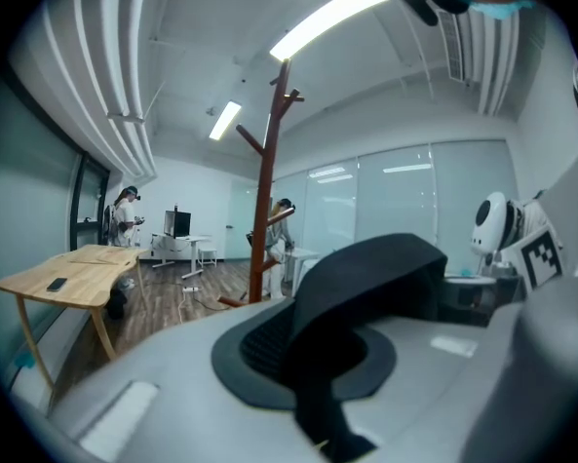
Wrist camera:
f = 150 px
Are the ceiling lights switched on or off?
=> The ceiling lights are switched on.
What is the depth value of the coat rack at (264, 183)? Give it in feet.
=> 1.2
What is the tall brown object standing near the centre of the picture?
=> A wooden coat rack
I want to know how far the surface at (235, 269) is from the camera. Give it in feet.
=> 12.2
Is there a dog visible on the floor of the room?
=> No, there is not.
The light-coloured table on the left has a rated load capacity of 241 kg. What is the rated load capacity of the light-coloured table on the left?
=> Its rated load capacity is 241 kg.
